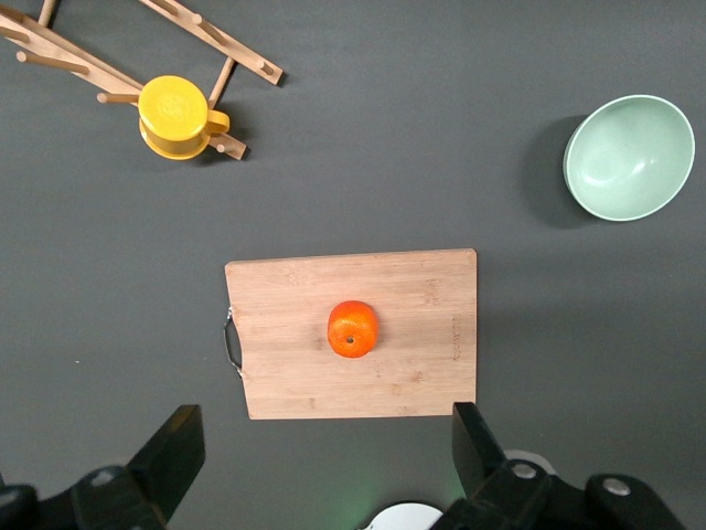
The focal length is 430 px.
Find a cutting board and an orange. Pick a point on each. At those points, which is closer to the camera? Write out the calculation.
Cutting board: pixel (417, 370), depth ~ 59.2 cm
Orange: pixel (354, 326), depth ~ 52.0 cm
Compare the depths: 52.0 < 59.2
Answer: orange
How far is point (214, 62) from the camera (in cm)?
51.8
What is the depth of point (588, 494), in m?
0.098
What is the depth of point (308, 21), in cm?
50.0
